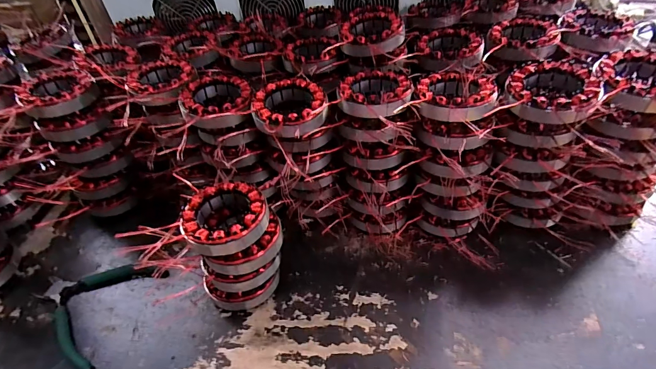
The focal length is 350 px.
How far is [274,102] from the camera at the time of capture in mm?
426

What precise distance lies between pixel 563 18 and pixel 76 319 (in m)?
0.725

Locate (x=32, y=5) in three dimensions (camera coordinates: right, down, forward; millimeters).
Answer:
(-919, -557, 1093)

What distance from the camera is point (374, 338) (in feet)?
1.230

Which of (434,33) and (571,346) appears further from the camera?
(434,33)

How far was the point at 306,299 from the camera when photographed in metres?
0.416

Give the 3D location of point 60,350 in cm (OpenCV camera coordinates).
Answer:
(-29.1, 18.0, 38.2)

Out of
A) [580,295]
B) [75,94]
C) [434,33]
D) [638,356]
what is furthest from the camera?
[434,33]

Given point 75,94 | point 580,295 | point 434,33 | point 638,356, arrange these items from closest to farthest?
1. point 638,356
2. point 580,295
3. point 75,94
4. point 434,33

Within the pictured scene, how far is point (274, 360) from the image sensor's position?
1.200 feet

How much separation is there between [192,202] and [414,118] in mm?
263

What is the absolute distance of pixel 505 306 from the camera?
0.394 metres

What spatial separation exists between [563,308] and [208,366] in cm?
38.5

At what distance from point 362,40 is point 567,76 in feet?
0.772

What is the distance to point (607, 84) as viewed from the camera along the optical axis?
35.9cm

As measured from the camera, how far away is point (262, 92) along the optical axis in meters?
0.416

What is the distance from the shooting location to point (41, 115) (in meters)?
0.431

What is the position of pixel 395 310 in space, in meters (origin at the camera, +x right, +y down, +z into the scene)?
(0.076, 0.143, 0.398)

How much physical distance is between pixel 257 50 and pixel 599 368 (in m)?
0.579

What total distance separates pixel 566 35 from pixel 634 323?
1.154 feet

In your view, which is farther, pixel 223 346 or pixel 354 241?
pixel 354 241

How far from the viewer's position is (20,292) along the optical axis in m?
0.447

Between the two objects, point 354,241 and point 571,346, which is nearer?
point 571,346
